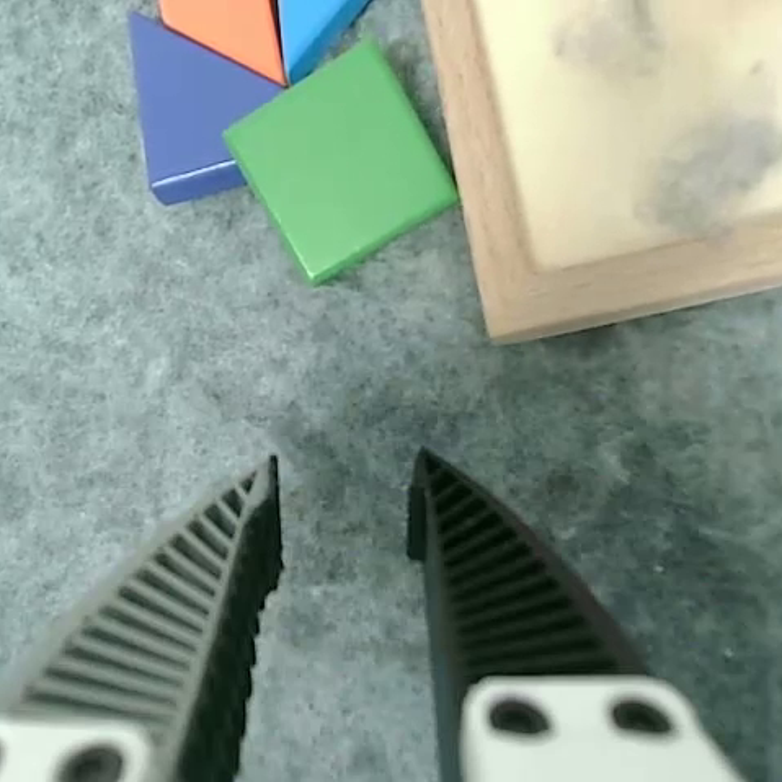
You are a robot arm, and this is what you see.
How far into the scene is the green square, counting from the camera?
0.143 m.
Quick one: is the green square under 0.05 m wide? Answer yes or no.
Yes.
